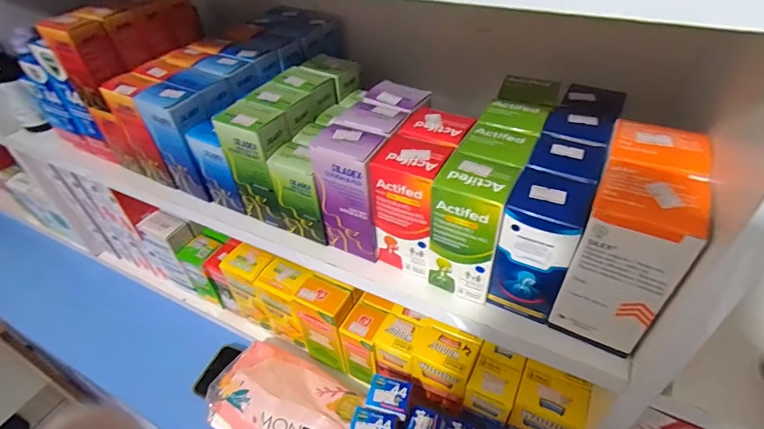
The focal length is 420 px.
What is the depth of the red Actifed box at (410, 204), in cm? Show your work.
Endpoints: (413, 139), (386, 263)
True size ≈ 10.5 cm
Size in pixels = √((413 - 386)² + (263 - 139)²) = 127 px
Distance = focal length · true size / size in pixels = 420 · 10.5 / 127 = 34.7 cm
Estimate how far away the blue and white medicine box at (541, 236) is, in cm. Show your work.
Endpoints: (559, 175), (511, 310)
True size ≈ 10.4 cm
Size in pixels = √((559 - 511)² + (310 - 175)²) = 143 px
Distance = focal length · true size / size in pixels = 420 · 10.4 / 143 = 30.5 cm
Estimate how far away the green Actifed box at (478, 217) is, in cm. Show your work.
Endpoints: (482, 159), (445, 291)
True size ≈ 10.5 cm
Size in pixels = √((482 - 445)² + (291 - 159)²) = 137 px
Distance = focal length · true size / size in pixels = 420 · 10.5 / 137 = 32.2 cm
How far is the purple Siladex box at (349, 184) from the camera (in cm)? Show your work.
Endpoints: (348, 127), (340, 249)
True size ≈ 10.4 cm
Size in pixels = √((348 - 340)² + (249 - 127)²) = 122 px
Distance = focal length · true size / size in pixels = 420 · 10.4 / 122 = 35.8 cm
